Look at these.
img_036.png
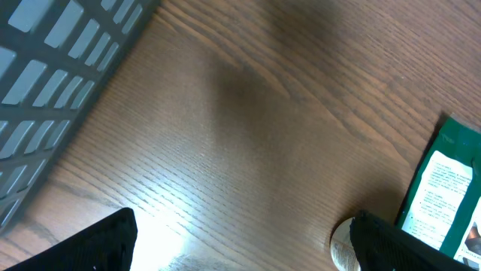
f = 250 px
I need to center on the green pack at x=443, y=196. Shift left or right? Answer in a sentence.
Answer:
In the photo, the green pack at x=443, y=196 is found to the right of the gripper.
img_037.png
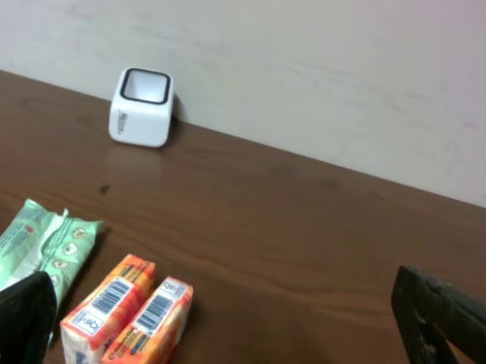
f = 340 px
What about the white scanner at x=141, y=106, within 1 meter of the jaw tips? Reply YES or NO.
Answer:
YES.
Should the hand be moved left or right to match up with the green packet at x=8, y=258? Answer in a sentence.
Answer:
From the hand's current position, the green packet at x=8, y=258 is to the left.
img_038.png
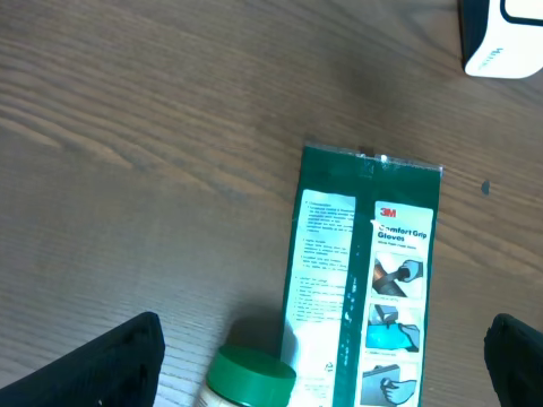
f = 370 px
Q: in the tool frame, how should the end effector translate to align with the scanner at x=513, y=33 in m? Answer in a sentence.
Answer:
You point straight at the scanner at x=513, y=33 after moving 0.182 meters right and 0.065 meters up.
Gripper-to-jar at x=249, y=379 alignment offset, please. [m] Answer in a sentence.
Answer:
Lining up the fingers on the jar at x=249, y=379 means moving them 0.050 meters left and 0.149 meters down.
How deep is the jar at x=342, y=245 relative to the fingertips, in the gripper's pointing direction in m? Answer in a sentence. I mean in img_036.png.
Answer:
Along where the gripper points, the separation between its tips and the jar at x=342, y=245 is 0.104 meters.
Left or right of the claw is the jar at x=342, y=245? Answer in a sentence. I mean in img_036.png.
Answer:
To bring the tool in line with the jar at x=342, y=245, nudge it right.
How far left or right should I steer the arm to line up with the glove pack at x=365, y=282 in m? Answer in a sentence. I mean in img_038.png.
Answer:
To be in line with the glove pack at x=365, y=282, the fingertips should slide 0.041 meters right.
